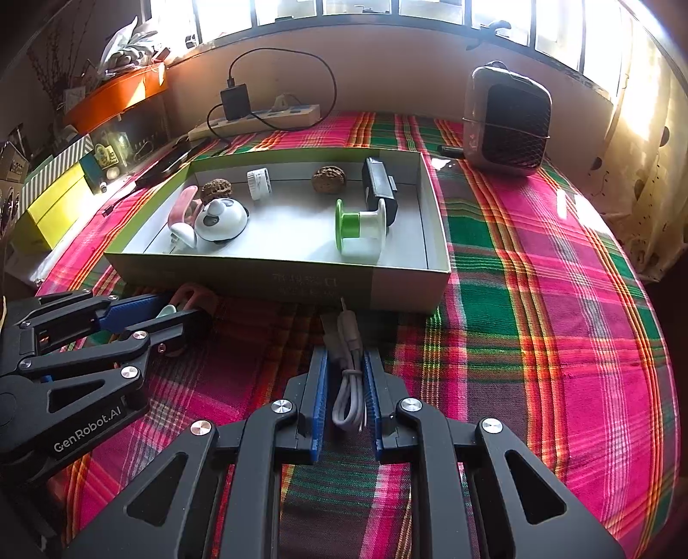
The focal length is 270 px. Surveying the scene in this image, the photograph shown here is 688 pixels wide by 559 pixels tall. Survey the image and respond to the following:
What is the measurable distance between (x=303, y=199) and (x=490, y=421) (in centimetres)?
21.0

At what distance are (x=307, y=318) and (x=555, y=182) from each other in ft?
1.302

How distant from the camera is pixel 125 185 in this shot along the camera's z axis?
31.6cm

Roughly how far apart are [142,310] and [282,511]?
0.135 meters

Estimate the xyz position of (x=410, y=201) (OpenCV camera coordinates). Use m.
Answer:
(0.058, -0.074, 0.212)

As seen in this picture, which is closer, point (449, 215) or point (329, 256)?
point (329, 256)

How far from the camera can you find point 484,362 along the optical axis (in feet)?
0.405

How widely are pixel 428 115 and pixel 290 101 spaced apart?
0.892ft

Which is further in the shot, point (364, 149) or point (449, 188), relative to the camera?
point (449, 188)

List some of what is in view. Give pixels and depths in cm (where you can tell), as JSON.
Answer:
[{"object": "box", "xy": [301, 280], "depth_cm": 13.2}, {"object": "coiled grey cable", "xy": [348, 400]}]

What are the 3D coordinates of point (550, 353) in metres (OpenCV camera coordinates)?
(0.127, 0.040, 0.121)

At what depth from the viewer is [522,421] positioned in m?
0.100

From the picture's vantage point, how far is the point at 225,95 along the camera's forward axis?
350mm

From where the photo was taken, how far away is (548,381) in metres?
0.110

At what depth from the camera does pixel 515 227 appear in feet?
0.640

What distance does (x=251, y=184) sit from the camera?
0.206 metres

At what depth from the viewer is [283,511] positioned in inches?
3.27

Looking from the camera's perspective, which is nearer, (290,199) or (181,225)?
(181,225)
